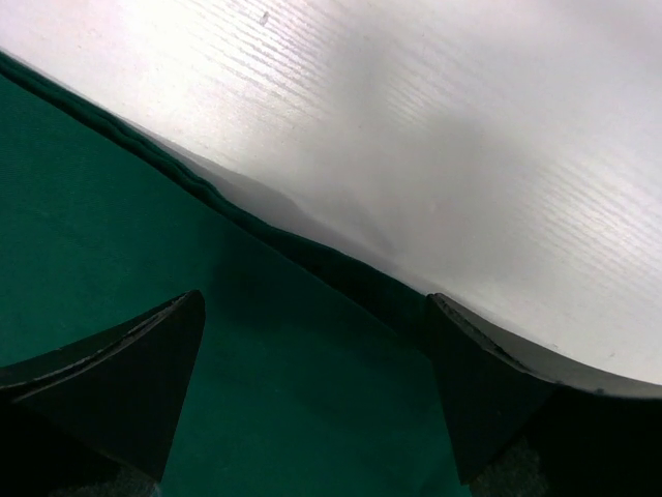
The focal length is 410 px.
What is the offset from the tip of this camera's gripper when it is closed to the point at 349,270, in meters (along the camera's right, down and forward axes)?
(0.013, -0.010, 0.021)

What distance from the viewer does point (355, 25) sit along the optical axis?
0.443 feet

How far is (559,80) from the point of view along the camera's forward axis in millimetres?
138

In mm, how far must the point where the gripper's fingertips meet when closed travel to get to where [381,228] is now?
40

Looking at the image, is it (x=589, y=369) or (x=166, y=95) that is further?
(x=166, y=95)

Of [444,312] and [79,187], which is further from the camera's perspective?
[79,187]

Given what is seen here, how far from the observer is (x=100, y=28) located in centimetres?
13.9

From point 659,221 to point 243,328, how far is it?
17.6 centimetres

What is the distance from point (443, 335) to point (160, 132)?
0.125 metres

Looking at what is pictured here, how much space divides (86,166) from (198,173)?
44 millimetres

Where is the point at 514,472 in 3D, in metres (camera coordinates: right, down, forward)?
(0.036, 0.043, 0.079)

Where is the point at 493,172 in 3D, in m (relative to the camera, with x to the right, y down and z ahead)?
(0.062, -0.030, 0.152)

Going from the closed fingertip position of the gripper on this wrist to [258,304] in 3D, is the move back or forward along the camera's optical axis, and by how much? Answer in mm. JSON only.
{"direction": "forward", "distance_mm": 31}

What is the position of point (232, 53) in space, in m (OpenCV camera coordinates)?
(-0.034, -0.069, 0.140)

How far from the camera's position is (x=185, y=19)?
0.449ft

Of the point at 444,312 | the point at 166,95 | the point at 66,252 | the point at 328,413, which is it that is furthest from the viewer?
the point at 328,413

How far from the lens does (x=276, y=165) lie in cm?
15.5

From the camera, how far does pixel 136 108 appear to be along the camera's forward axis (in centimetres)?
15.0

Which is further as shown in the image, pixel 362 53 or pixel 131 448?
pixel 362 53

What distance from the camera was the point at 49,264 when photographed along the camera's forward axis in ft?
0.581

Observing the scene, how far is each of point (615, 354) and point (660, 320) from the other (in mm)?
23

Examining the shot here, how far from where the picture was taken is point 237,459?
0.216 meters

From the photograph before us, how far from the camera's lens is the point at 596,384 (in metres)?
0.068

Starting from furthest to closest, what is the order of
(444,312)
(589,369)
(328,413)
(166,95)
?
(328,413), (166,95), (444,312), (589,369)

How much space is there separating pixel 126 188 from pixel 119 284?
0.147ft

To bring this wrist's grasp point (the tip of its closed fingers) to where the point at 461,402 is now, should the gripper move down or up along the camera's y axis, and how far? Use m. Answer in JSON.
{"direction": "down", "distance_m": 0.023}

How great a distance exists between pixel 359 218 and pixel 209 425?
0.134 meters
